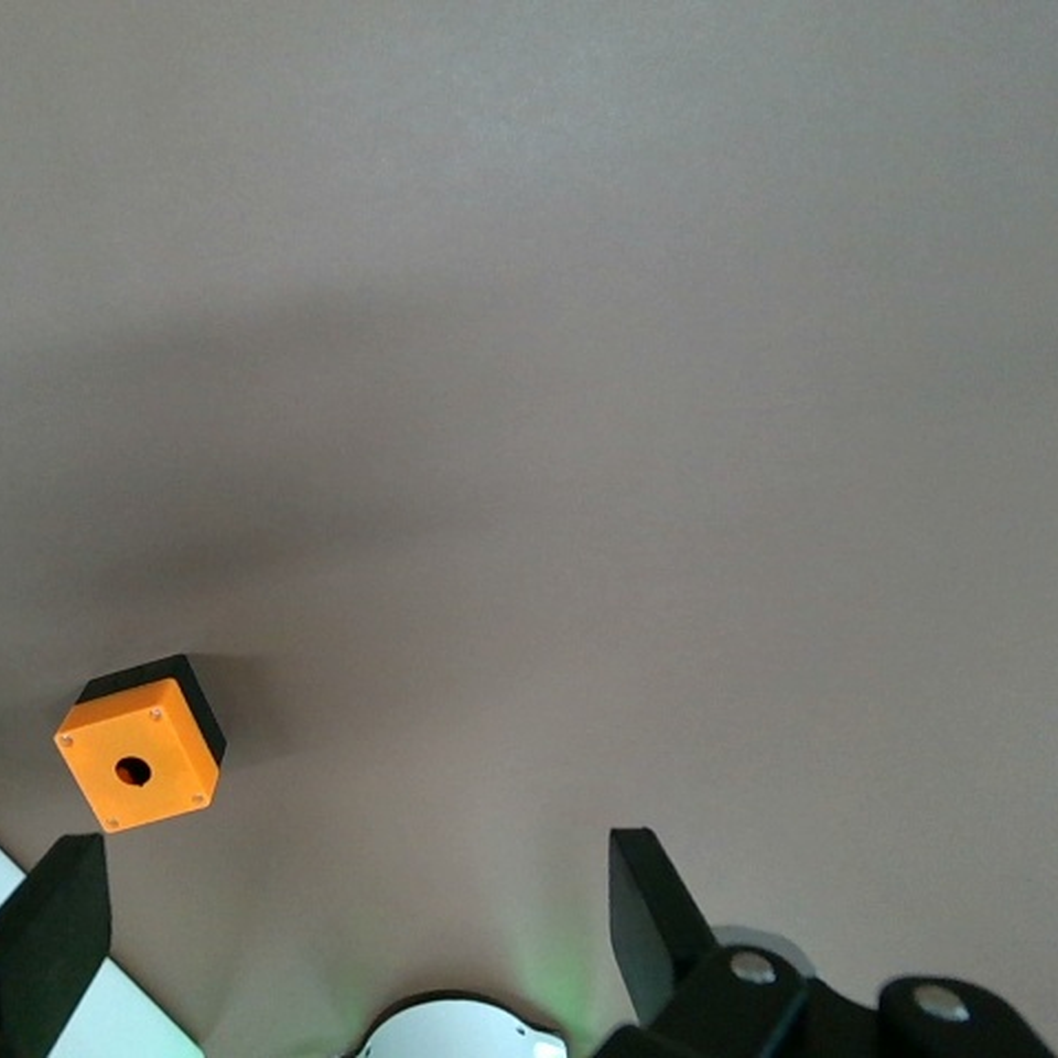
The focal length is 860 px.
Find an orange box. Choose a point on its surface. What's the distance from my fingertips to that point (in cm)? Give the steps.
Where the fingertips would meet: at (358, 843), depth ≈ 16.4 cm
Orange box: at (137, 739), depth ≈ 51.2 cm
Forward = object depth − fingertip depth = 51.2 − 16.4 = 34.8 cm
Right of the fingertips ≈ -15.6 cm
Down from the fingertips ≈ 6.5 cm
Straight-line distance = √(forward² + right² + down²) = √(34.8² + (-15.6)² + 6.5²) = 38.7 cm
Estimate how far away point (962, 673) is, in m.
0.584
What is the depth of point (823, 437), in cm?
51.9
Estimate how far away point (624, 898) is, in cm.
14.5
